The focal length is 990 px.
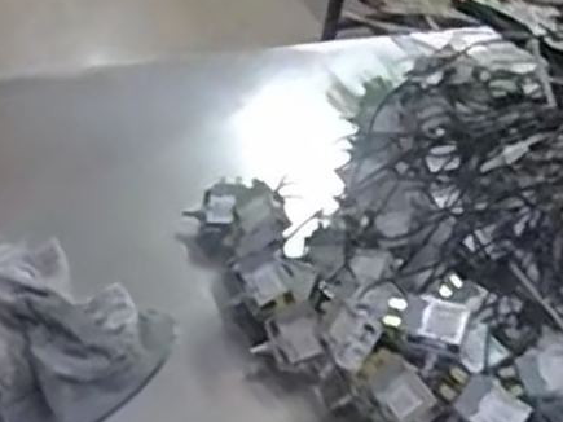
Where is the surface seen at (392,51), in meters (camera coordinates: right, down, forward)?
(0.128, -0.185, 1.153)

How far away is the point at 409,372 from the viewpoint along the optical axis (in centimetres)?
67.2

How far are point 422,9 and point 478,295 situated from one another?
481 millimetres

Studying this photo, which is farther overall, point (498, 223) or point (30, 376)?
point (498, 223)

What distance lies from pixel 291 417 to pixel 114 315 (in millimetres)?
157

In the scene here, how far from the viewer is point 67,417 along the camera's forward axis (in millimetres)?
686

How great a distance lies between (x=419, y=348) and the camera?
2.188ft

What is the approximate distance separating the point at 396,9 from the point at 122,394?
0.63 meters

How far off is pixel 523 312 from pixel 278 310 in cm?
20.1

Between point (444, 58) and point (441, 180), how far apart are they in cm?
26.3

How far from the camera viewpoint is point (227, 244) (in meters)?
0.80

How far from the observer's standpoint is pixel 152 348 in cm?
74.0

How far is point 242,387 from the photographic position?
0.77 m

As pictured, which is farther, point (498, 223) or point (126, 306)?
point (498, 223)

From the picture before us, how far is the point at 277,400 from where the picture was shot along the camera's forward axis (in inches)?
30.14

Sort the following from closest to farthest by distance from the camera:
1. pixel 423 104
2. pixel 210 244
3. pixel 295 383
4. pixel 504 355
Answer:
pixel 504 355, pixel 295 383, pixel 210 244, pixel 423 104

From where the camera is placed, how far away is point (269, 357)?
75.4 cm

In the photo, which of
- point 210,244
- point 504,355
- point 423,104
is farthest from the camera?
point 423,104

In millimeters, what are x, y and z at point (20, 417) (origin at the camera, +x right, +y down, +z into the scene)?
(-180, 142, 677)

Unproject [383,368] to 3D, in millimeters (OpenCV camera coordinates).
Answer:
(70, 108, 685)

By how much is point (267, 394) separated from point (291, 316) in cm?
6.8

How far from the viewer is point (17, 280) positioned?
2.461 ft

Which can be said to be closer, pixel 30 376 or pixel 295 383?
pixel 30 376
